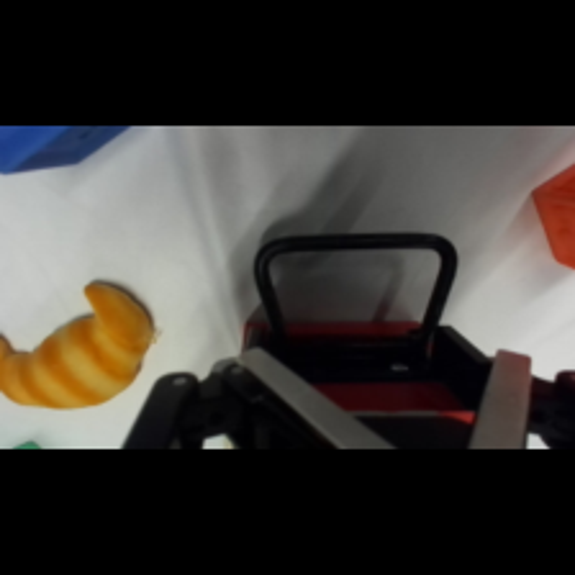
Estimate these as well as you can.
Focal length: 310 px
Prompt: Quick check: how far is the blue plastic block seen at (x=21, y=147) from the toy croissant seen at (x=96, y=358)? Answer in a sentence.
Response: I'd say 118 millimeters.

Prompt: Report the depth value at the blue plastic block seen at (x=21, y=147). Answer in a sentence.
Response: The blue plastic block seen at (x=21, y=147) sits about 115 millimeters away.

